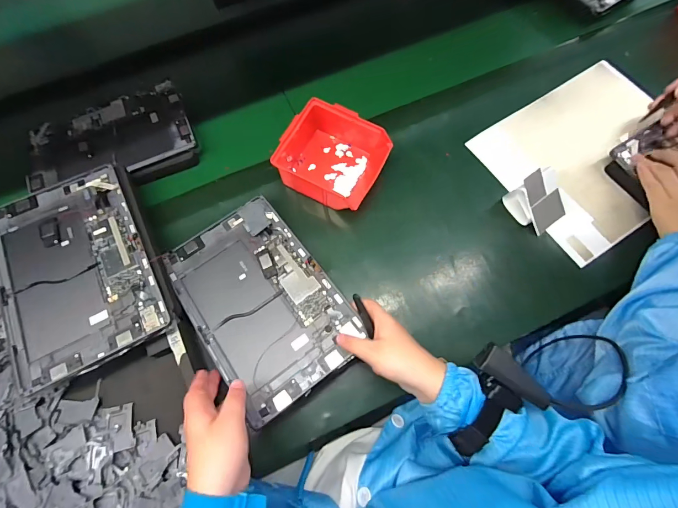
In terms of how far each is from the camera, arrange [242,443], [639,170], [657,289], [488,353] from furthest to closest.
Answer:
[639,170]
[657,289]
[488,353]
[242,443]

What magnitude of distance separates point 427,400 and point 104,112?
2.105 feet

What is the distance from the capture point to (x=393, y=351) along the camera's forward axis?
1.222 ft

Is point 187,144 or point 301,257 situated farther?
point 187,144

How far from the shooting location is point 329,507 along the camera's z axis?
1.361ft

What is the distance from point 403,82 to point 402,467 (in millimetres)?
582

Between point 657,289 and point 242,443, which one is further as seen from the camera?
point 657,289

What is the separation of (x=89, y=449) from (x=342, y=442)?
0.323 metres

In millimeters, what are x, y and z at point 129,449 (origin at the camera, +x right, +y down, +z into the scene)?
(-237, 221, 388)

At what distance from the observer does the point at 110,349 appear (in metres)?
0.385

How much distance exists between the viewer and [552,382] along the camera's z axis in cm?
59.5

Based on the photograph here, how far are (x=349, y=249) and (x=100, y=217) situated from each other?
33.2 cm

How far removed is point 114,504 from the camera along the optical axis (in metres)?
0.361

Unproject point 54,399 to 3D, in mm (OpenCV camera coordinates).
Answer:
(-339, 173, 408)

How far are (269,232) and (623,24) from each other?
2.335 feet

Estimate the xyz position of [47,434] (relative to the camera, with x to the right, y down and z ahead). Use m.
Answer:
(-0.335, 0.207, 0.394)

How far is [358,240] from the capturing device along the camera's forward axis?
0.502 m

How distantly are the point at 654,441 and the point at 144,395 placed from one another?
0.545 meters

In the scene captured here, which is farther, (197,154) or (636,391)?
(197,154)

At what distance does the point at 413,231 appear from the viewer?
50.3cm

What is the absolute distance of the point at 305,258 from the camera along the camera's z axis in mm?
450

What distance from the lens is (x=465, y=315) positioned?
1.496 ft

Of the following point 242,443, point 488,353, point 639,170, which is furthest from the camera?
point 639,170
